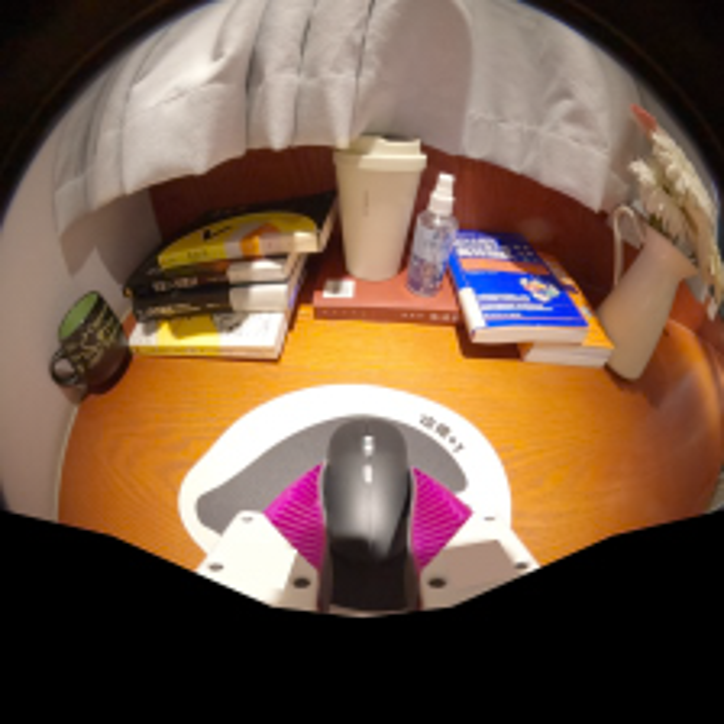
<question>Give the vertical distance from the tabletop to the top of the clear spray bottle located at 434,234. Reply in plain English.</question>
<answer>It reaches 149 millimeters.</answer>
